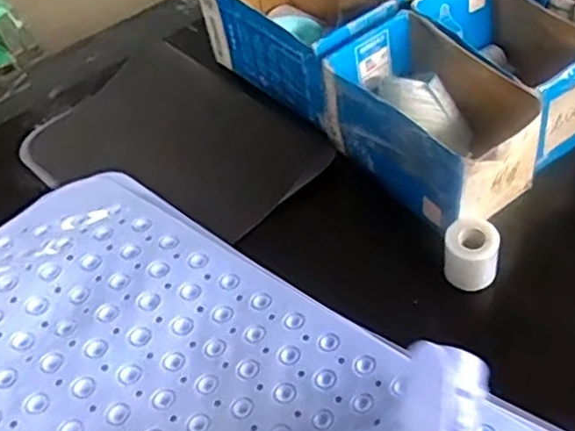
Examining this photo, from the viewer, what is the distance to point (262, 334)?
29.30 inches

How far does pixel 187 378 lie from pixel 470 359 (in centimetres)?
30.8

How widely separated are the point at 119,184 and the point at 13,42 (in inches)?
64.55

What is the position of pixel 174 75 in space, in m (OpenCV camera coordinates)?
(-0.163, -0.218, 1.059)

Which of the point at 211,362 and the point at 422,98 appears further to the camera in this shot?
the point at 422,98

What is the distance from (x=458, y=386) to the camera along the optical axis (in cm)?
56.8

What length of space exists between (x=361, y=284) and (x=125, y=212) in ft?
1.064

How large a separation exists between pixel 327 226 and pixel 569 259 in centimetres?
36.5

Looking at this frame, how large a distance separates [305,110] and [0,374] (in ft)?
1.675

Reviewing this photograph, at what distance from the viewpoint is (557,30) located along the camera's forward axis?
868 mm

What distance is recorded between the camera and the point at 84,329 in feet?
2.569

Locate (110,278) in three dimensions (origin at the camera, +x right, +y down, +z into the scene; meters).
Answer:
(-0.195, 0.073, 0.824)

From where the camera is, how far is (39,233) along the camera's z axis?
0.899 m

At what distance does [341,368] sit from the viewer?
2.295 feet

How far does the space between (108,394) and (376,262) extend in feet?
1.232

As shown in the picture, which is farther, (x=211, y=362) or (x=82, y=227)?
(x=82, y=227)

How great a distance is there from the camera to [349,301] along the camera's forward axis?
932mm

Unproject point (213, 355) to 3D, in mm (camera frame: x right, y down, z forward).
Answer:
(-72, 153, 740)

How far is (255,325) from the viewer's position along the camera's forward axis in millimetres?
754

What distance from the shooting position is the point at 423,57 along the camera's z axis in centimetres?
90.9
